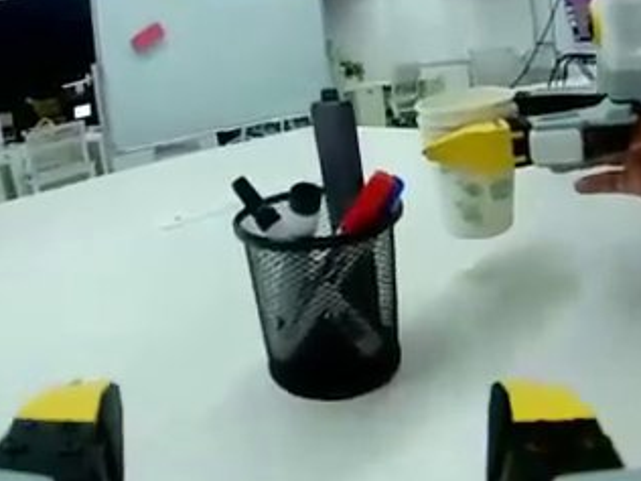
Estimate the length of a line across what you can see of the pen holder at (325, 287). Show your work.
Real size ≈ 7.2 cm
Opposite edges: (259, 306), (397, 301)
Apparent size = sqrt((397 - 259)^2 + (306 - 301)^2) = 138 px
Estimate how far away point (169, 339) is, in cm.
29.4
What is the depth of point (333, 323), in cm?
20.2
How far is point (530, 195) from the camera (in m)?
0.472
